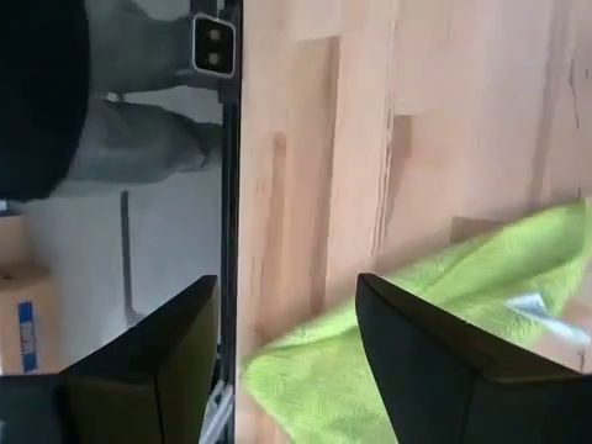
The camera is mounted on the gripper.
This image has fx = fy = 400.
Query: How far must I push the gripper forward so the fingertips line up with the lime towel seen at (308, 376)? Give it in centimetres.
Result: That'd be 18 centimetres.
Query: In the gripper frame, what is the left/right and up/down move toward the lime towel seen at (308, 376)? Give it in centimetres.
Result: Shift 4 centimetres to the right and 18 centimetres down.
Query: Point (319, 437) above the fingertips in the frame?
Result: No.
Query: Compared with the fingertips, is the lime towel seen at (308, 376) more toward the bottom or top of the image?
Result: The lime towel seen at (308, 376) is closer to the bottom edge than the fingertips.
